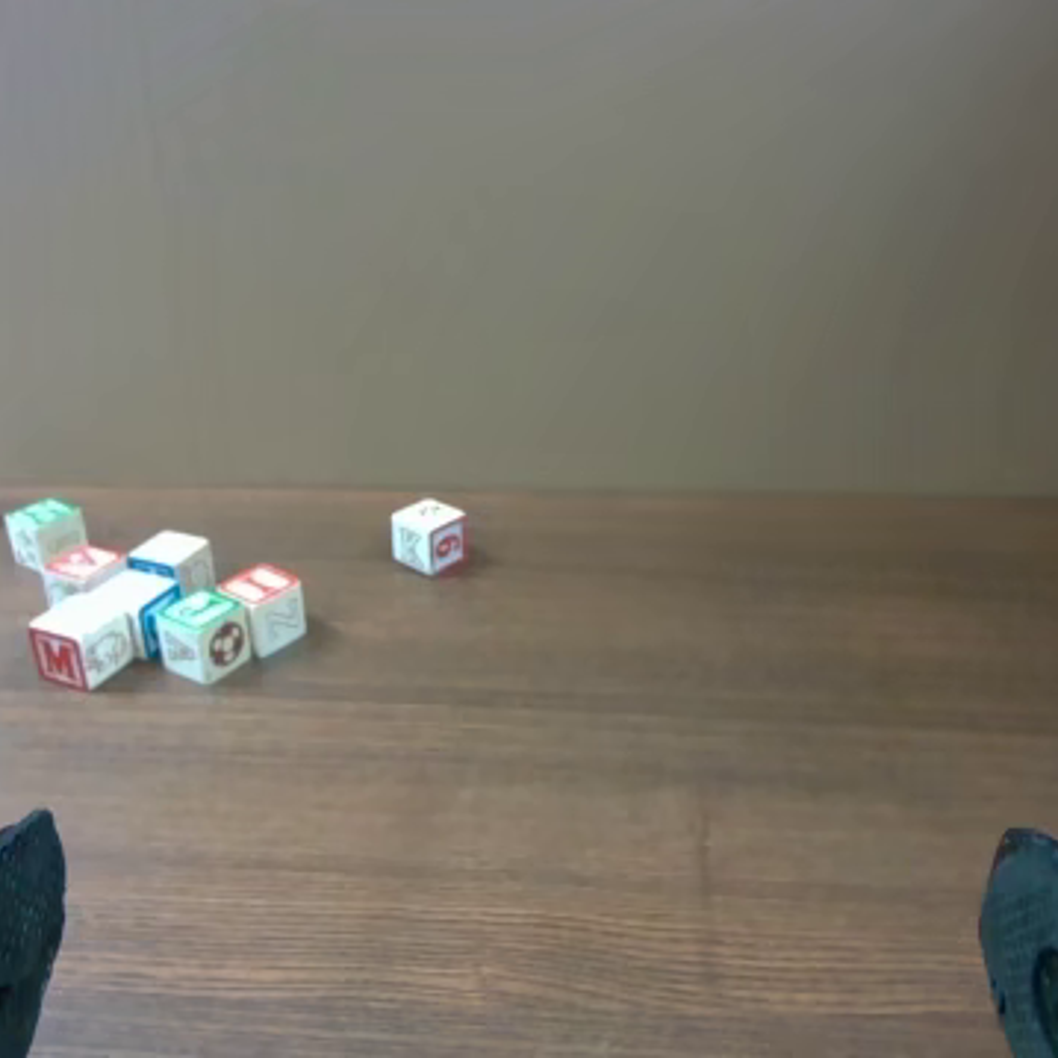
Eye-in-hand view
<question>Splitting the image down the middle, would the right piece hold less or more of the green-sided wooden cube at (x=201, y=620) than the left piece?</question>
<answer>Less</answer>
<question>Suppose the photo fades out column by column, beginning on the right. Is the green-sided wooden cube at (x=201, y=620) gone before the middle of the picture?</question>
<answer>No</answer>
